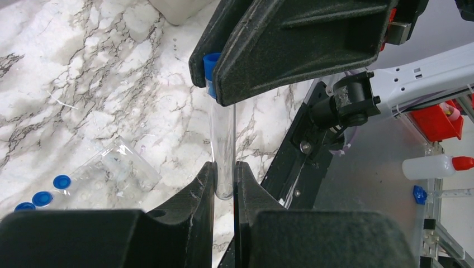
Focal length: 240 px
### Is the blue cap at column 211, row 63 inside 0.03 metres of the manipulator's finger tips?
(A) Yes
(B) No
B

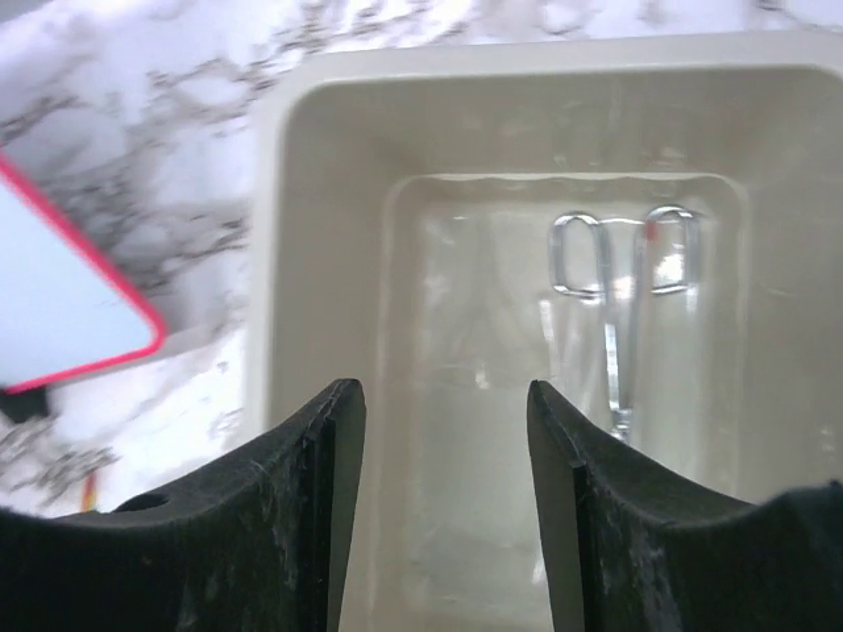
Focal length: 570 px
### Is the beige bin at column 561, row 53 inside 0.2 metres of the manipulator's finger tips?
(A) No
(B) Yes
B

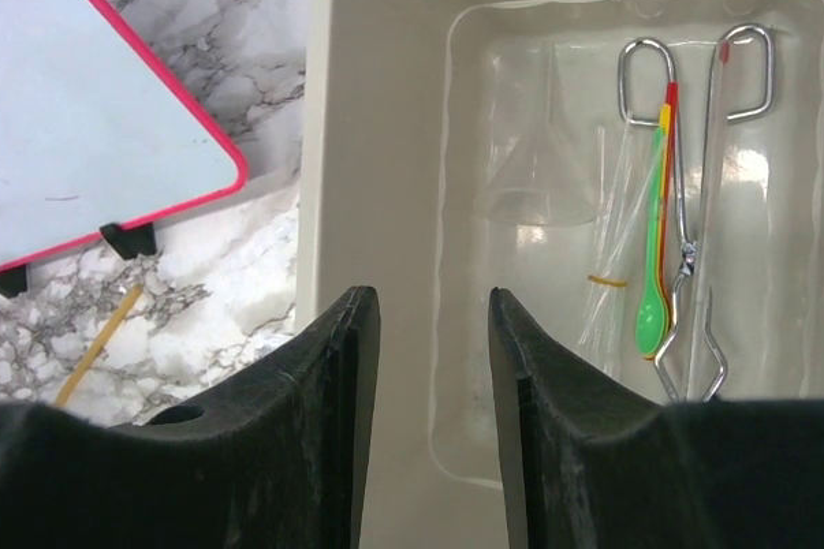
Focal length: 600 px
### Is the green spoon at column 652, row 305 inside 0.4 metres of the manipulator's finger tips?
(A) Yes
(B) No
A

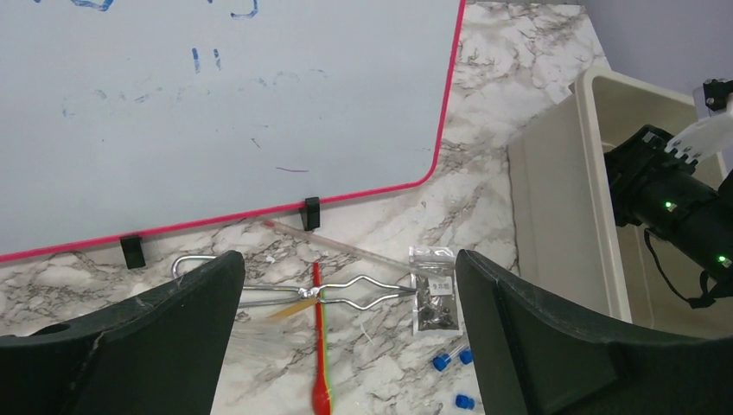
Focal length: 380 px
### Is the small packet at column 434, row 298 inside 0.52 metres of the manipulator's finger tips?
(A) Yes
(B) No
A

